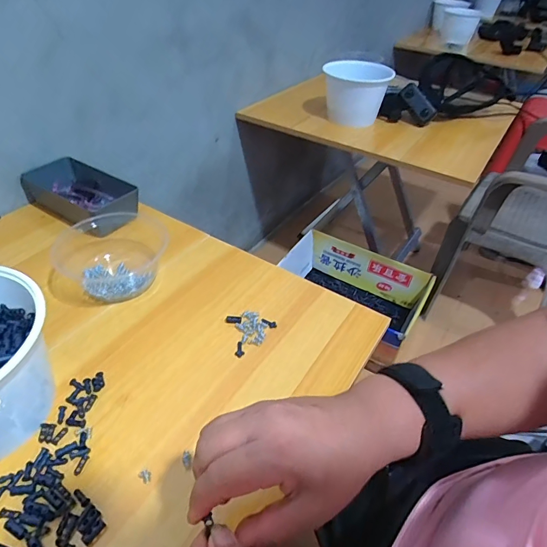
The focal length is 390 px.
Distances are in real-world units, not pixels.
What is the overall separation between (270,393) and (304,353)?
0.062m

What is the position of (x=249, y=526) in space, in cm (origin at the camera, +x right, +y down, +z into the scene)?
(-1.5, 15.7, 24.4)

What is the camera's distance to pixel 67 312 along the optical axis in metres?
0.484

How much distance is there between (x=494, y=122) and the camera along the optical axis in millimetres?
1045

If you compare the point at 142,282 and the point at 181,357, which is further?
the point at 142,282

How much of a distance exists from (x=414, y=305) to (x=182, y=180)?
0.711 metres

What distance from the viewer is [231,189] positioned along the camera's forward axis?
3.738 ft

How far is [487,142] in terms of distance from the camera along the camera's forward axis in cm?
104.6

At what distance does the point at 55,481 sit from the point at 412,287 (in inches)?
38.17

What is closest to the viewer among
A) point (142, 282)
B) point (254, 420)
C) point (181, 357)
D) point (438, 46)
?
point (254, 420)

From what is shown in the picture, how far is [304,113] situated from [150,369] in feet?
2.713

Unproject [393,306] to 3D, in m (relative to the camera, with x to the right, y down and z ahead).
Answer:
(0.348, 0.095, 1.145)

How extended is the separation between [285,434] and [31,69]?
636mm

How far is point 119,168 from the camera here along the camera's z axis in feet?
2.518

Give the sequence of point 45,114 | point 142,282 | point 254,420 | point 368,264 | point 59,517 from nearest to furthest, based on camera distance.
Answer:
point 254,420 < point 59,517 < point 142,282 < point 45,114 < point 368,264

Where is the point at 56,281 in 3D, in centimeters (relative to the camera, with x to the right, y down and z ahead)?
(-28.6, 1.1, 52.0)

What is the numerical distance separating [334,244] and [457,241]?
1.093ft

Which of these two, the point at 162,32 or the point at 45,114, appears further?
the point at 162,32

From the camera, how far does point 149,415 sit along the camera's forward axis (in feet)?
1.278

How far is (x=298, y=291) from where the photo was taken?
524 millimetres

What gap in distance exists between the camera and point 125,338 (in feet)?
1.501

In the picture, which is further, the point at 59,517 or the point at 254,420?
the point at 59,517

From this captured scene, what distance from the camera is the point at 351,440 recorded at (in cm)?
24.8
